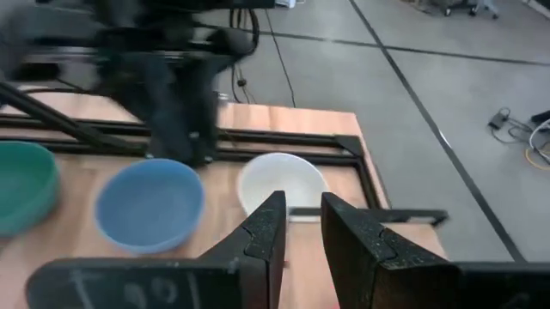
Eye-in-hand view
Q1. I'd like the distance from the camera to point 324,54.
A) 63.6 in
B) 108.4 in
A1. B) 108.4 in

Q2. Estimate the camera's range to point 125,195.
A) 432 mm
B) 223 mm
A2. A) 432 mm

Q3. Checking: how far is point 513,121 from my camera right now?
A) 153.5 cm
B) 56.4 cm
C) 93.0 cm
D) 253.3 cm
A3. D) 253.3 cm

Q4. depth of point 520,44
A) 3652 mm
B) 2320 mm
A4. A) 3652 mm

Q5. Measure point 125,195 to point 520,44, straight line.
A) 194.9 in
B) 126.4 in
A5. A) 194.9 in

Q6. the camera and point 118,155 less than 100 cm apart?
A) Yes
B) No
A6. A) Yes

